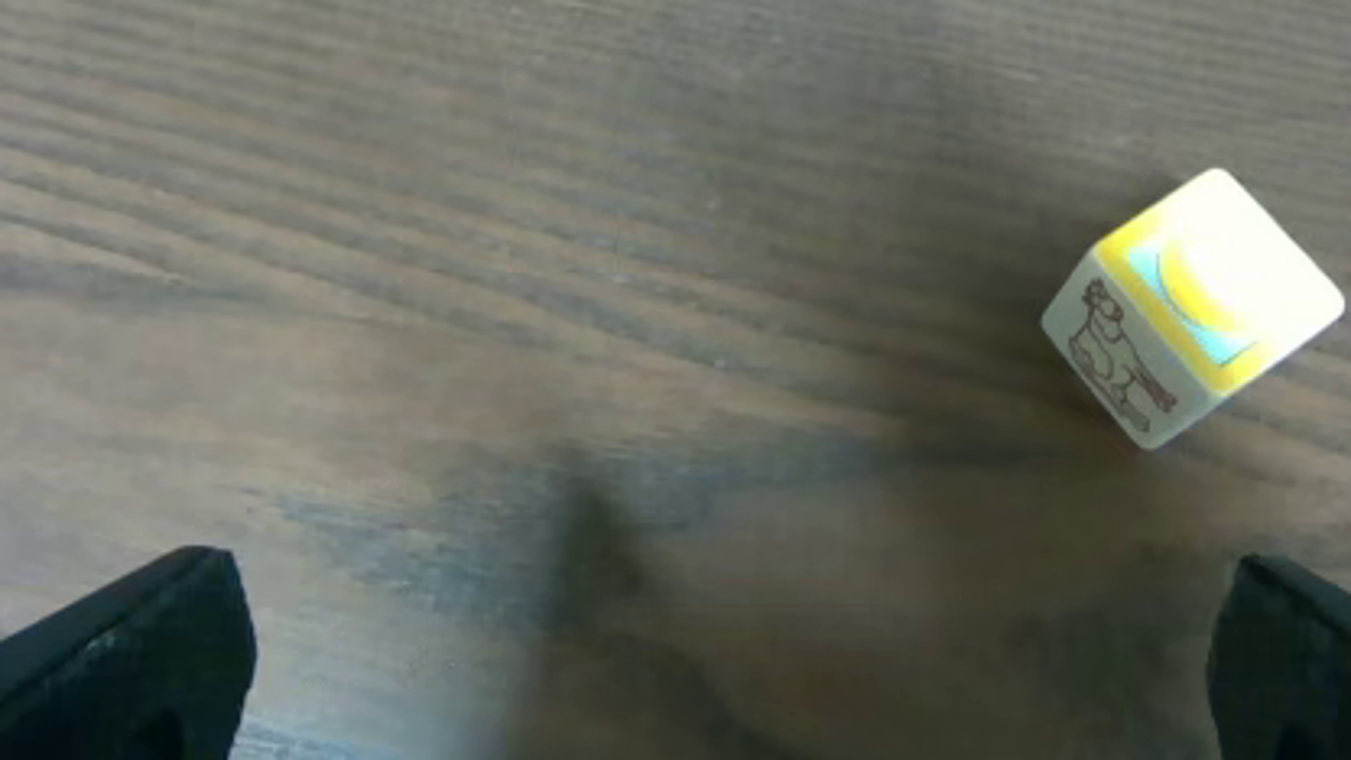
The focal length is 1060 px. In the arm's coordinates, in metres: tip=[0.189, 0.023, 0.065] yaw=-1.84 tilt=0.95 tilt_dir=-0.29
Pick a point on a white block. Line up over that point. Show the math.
White block: at (1193, 300)
Where the gripper would land: (703, 691)
Offset right in the picture ≈ 0.075 m
Offset up in the picture ≈ 0.054 m
Picture right, in the arm's axes = (cos(yaw), sin(yaw)) = (cos(-1.84), sin(-1.84)) = (-0.266, -0.964)
Picture up, in the arm's axes = (-sin(yaw), cos(yaw)) = (0.964, -0.266)
Move = offset right · picture right + offset up · picture up = 0.075 · (-0.266, -0.964) + 0.054 · (0.964, -0.266) = (0.032, -0.087) m
Target = tip + move = (0.189, 0.023) + (0.032, -0.087) = (0.221, -0.064) m
Distance to move = √(0.032² + (-0.087)²) = 0.093 m
Already lined up (within 0.02 m)? 0.093 ≥ 0.02, so no
